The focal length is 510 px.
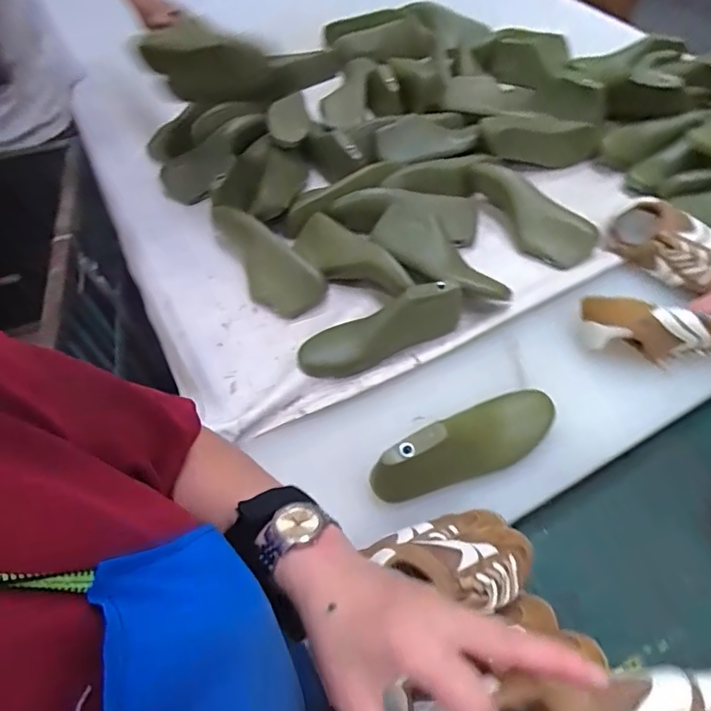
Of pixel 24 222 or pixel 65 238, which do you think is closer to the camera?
pixel 65 238

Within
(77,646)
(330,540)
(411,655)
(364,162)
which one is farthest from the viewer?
(364,162)

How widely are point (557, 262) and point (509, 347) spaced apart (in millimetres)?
200

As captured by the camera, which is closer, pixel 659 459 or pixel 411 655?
pixel 411 655

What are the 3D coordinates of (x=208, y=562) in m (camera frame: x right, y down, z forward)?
(-0.070, 0.099, 0.242)

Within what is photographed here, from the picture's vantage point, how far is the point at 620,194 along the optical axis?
35.78 inches

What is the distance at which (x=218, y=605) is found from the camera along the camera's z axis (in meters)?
0.23

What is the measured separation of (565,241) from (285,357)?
479mm

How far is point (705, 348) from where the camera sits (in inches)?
26.52

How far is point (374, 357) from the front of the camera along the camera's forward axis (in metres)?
0.69

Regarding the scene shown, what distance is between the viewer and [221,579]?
0.803 feet

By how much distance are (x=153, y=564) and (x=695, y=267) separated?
0.81 meters

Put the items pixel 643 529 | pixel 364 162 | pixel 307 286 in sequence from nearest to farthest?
pixel 643 529 → pixel 307 286 → pixel 364 162

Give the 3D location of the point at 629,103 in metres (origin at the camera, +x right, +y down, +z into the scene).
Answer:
(0.496, -0.455, 0.918)

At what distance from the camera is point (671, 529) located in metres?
0.62

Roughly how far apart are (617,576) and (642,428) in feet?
0.62

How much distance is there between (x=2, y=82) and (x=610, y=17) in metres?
2.00

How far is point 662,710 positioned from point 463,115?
0.96m

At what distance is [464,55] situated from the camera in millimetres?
1125

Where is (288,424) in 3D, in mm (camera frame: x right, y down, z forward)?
(-86, 89, 651)

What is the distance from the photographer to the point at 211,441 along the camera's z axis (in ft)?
1.24

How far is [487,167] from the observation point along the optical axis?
33.93 inches
